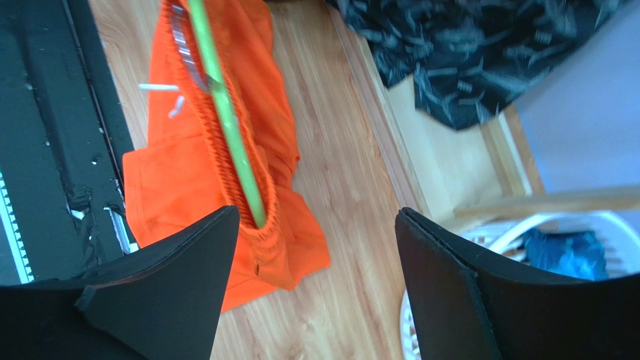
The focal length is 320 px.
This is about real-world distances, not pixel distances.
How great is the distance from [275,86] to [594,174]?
1.935 feet

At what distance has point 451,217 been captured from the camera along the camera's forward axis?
572mm

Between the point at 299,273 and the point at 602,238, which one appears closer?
the point at 299,273

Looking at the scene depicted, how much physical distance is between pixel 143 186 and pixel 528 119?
719mm

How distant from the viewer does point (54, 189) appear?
40.4 centimetres

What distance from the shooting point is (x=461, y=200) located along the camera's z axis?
1.919 ft

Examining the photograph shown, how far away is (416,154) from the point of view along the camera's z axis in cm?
57.0

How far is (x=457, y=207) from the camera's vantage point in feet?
1.896

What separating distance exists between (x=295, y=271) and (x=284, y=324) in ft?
0.273

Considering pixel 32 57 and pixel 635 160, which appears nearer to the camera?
pixel 32 57

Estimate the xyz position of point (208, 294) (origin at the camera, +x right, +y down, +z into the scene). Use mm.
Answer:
(-38, 40, 113)

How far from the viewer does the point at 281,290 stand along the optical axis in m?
0.474

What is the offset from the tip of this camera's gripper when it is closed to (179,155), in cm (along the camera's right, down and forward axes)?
(-18.6, -4.9, 29.0)

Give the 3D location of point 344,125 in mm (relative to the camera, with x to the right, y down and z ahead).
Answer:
(48, -90, 542)

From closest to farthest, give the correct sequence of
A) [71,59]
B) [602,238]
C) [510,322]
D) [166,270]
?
[510,322] < [166,270] < [71,59] < [602,238]

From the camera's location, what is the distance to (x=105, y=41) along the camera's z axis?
0.450 metres

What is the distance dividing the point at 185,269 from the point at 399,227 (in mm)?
90

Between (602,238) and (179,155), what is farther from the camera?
(602,238)

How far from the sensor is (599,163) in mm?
568

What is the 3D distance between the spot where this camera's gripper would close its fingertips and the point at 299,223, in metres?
0.306

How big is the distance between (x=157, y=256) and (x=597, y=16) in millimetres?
625

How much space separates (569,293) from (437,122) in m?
0.591

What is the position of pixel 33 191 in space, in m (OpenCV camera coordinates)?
(-0.352, 0.015, 0.397)

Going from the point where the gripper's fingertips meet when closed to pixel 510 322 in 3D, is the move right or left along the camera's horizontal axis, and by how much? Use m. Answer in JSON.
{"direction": "right", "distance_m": 0.038}

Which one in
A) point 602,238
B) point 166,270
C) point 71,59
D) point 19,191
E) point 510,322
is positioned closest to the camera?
point 510,322

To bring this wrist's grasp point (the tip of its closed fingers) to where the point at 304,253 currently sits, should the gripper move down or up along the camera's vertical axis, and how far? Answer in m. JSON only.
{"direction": "down", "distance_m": 0.086}

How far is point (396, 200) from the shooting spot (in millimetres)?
552
